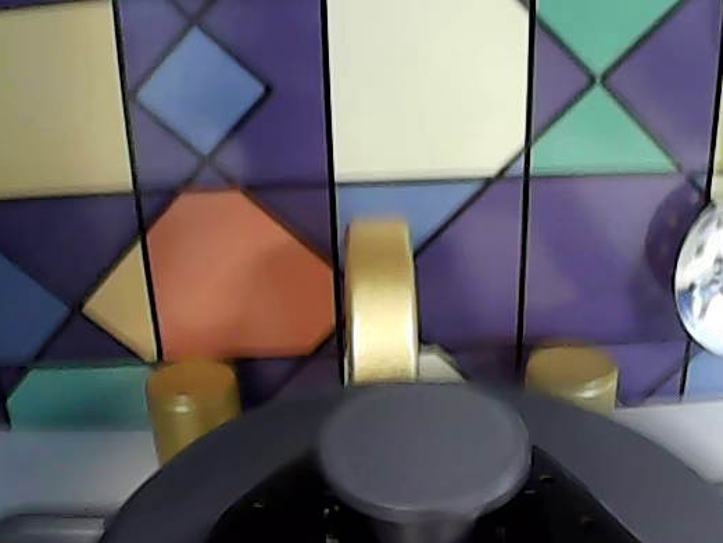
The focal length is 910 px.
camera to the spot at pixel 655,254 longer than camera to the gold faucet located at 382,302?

Yes.

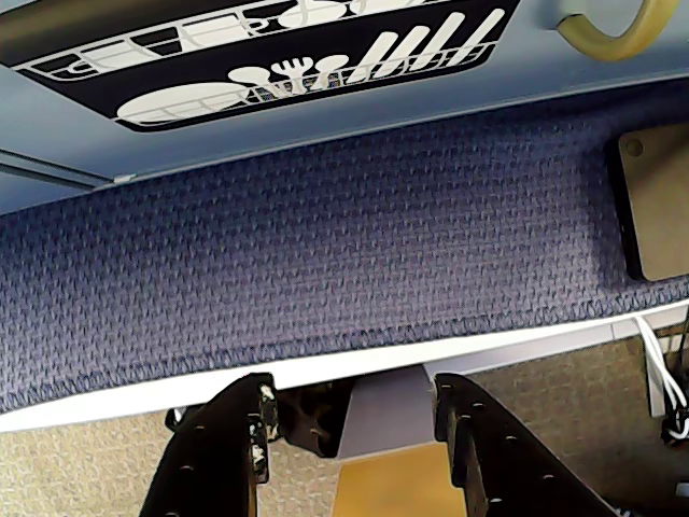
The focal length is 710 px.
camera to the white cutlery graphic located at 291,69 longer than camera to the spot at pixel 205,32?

Yes.

